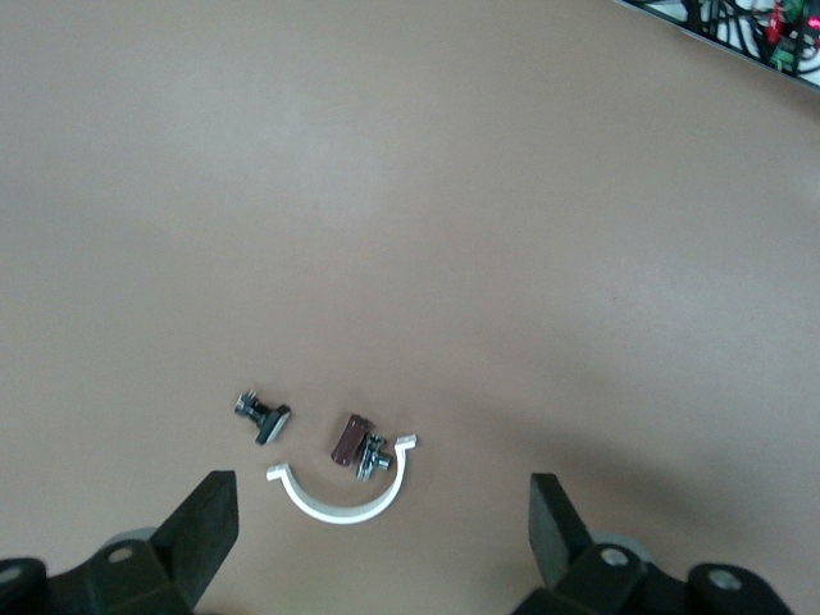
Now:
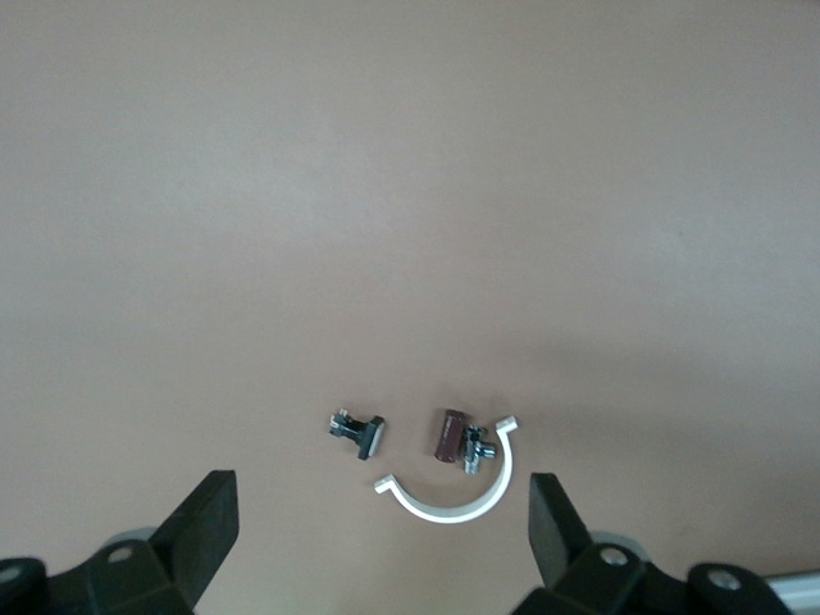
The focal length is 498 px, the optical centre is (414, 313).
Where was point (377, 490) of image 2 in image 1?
[268, 476]
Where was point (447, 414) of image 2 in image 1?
[352, 419]
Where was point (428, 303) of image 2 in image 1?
[358, 307]
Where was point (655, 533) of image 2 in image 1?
[523, 573]
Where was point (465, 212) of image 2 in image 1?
[413, 227]
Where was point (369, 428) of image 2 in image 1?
[273, 415]
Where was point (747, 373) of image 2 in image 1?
[643, 444]
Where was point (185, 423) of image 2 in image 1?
[92, 369]
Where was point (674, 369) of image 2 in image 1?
[577, 425]
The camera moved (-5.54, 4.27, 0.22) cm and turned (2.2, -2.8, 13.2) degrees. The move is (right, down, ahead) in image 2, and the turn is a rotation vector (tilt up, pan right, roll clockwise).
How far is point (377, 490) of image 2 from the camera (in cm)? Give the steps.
Same point in image 1: (268, 476)
Lens distortion: small
Corrected for the turn = (268, 476) rotated by (-2.2, 2.8, -13.2) degrees = (335, 522)
Disparity in x = 335 − 377 = -42 px
Pixels from centre = 335 − 414 = -79 px
Depth = (focal length × move right − pixels from centre × move ahead) / disparity = (498 × (-5.54) − (-79) × 0.22) / (-42) = (-2758.92 − (-17.38)) / (-42) = -2741.54 / (-42) = 65.3 cm
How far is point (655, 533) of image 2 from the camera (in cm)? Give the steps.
Same point in image 1: (523, 573)
Lens distortion: small
Corrected for the turn = (523, 573) rotated by (-2.2, 2.8, -13.2) degrees = (612, 566)
Disparity in x = 612 − 655 = -43 px
Pixels from centre = 612 − 414 = 198 px
Depth = (focal length × move right − pixels from centre × move ahead) / disparity = (498 × (-5.54) − 198 × 0.22) / (-43) = (-2758.92 − 43.56) / (-43) = -2802.48 / (-43) = 65.2 cm
